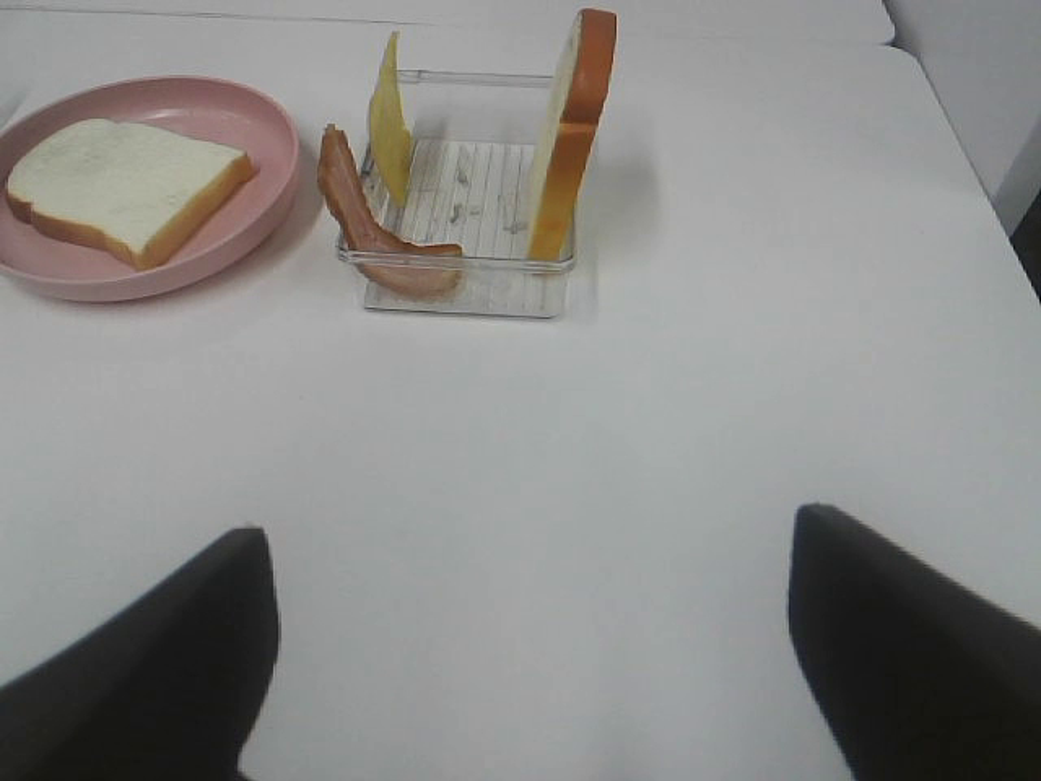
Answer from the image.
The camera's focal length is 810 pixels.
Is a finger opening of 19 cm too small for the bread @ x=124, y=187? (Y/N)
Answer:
N
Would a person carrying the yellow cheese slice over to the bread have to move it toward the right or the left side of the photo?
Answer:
Left
